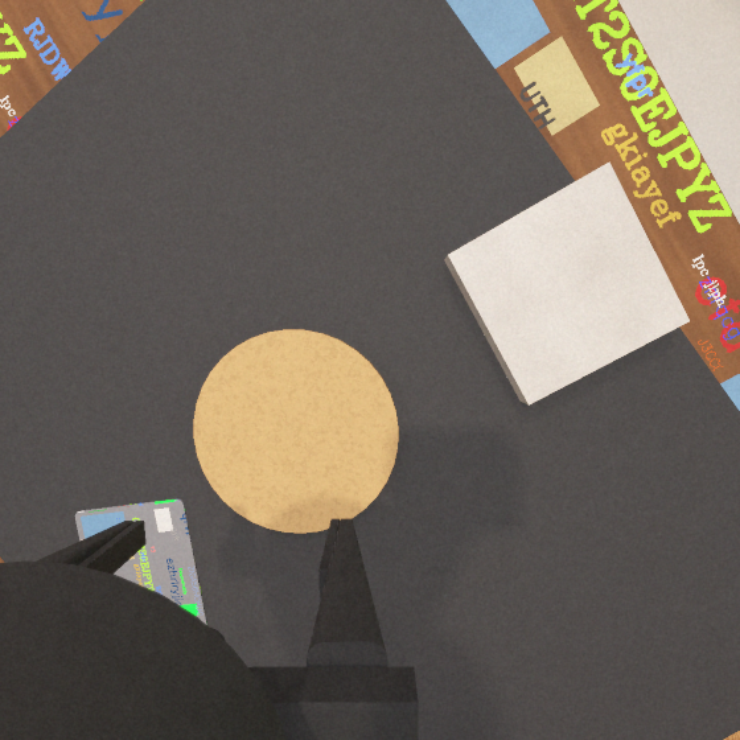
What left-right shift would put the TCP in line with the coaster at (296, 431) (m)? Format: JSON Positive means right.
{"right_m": 0.004}
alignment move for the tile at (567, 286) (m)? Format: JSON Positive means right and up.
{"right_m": 0.114, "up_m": 0.075}
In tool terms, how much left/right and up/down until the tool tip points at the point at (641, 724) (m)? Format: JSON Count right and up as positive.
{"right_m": 0.161, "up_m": -0.122}
